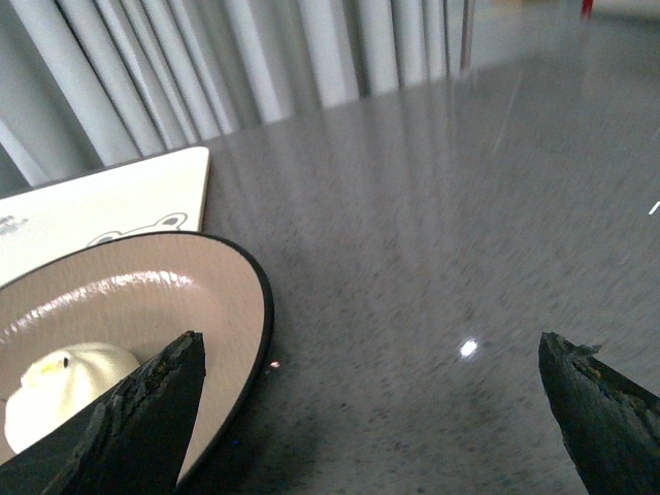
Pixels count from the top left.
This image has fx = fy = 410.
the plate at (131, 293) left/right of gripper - Left
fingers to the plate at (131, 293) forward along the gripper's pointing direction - 15.0cm
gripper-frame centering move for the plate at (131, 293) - Left: 14.4cm, then down: 9.4cm
